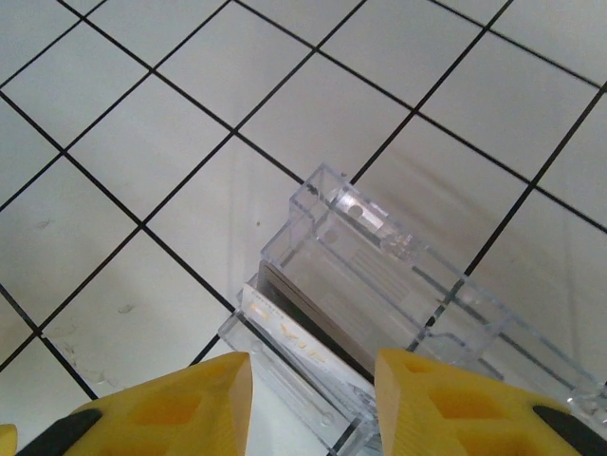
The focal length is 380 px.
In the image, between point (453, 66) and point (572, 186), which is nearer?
point (572, 186)

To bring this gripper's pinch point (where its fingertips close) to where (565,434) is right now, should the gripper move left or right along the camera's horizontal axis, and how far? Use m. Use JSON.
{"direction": "right", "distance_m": 0.037}

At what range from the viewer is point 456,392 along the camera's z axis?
0.07 m

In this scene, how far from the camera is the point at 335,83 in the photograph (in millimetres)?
300

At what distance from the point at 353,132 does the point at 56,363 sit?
264mm

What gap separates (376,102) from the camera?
291 millimetres

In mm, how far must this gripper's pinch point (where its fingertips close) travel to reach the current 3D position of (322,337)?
78

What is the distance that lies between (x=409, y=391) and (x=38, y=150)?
34.6cm

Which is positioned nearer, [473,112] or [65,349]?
[65,349]

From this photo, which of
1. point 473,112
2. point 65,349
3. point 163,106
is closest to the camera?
point 65,349

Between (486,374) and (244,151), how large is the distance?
0.22 m

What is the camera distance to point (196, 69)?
0.32 meters

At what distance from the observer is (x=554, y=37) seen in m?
0.30

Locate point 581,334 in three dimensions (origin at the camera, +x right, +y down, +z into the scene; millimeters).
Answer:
(172, 63, 229)

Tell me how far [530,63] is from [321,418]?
11.97 inches

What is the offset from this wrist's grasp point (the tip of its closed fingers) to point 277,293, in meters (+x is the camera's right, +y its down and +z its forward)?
(-0.014, -0.005, 0.086)

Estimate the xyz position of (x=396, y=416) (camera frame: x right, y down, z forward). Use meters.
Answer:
(0.018, 0.036, 0.072)

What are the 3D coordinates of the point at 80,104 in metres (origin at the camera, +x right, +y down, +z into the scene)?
(-0.189, -0.107, 0.314)

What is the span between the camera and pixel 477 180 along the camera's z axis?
26.5 centimetres

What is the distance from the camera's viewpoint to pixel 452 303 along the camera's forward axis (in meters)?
0.24

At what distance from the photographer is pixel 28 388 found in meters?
0.25

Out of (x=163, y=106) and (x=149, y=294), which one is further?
(x=163, y=106)

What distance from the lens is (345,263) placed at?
0.25 m

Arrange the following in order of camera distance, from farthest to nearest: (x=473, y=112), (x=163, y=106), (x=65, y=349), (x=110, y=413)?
(x=163, y=106) → (x=473, y=112) → (x=65, y=349) → (x=110, y=413)

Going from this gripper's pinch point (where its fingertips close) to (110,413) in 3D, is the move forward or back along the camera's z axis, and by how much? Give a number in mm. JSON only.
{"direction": "back", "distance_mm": 30}

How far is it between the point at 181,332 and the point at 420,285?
0.16 meters

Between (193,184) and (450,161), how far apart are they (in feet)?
0.63
